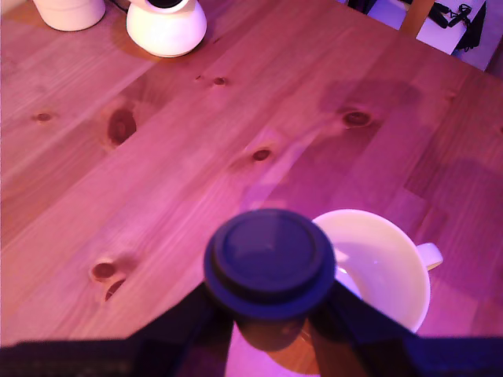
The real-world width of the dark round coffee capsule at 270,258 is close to 3.1 centimetres.
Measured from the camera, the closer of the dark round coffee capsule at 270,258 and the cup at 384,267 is the dark round coffee capsule.
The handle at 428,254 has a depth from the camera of 22.5 centimetres.
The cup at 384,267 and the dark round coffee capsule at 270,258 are 17.3 centimetres apart.
